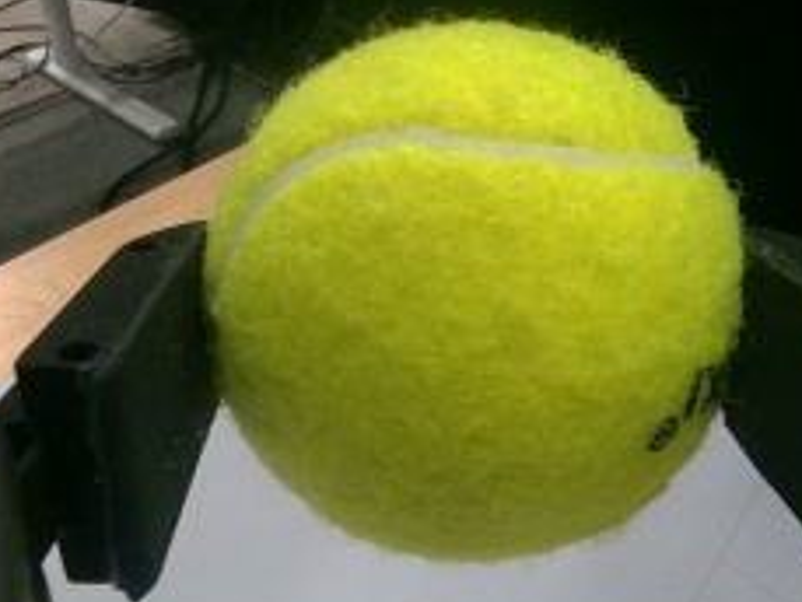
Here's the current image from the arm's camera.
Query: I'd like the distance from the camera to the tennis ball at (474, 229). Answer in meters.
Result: 0.081
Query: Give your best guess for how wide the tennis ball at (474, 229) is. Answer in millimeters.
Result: 67
